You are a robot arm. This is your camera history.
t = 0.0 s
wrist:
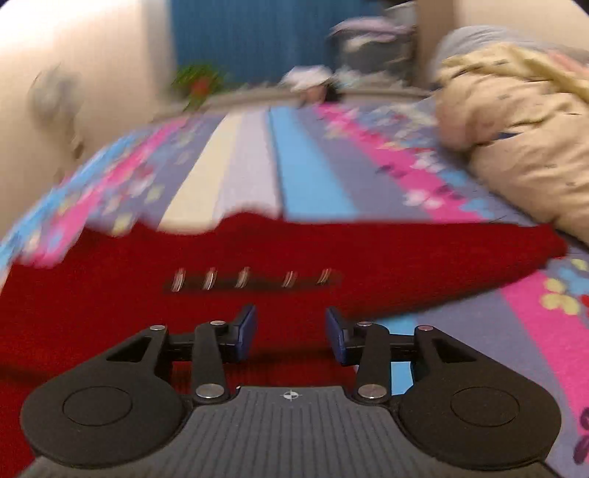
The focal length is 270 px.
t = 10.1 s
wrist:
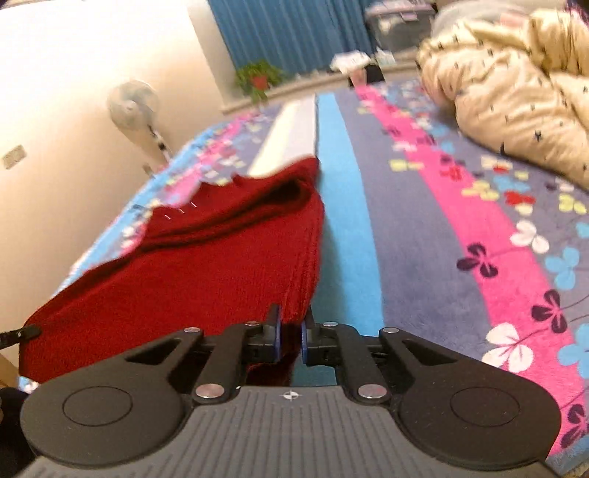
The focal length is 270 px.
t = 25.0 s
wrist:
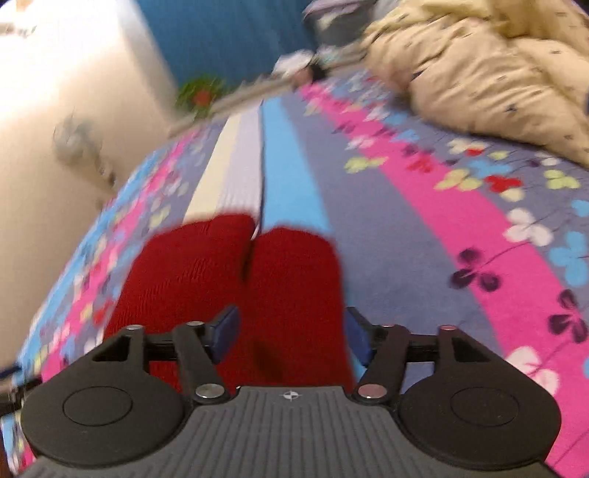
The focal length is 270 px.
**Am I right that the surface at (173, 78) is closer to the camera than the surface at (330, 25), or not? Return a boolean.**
False

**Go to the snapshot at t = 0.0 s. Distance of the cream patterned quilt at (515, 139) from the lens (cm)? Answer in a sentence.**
Seen from the camera, the cream patterned quilt at (515, 139) lies at a depth of 34.3 cm.

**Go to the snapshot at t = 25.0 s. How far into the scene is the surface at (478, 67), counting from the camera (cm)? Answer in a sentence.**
The camera sees the surface at (478, 67) at a depth of 35.9 cm.

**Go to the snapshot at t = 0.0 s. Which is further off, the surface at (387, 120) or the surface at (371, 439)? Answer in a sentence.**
Of the pair the surface at (387, 120) and the surface at (371, 439), the one farther out is the surface at (387, 120).

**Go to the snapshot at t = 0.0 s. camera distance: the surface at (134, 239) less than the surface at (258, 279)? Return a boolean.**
False

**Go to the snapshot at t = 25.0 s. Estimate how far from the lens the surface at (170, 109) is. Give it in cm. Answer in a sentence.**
From where the picture was taken, the surface at (170, 109) is about 195.0 cm away.

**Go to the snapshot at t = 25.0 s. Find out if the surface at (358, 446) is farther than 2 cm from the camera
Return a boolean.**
True

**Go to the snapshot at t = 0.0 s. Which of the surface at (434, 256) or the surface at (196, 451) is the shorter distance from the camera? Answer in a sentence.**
Of the surface at (434, 256) and the surface at (196, 451), the camera is closer to the surface at (196, 451).

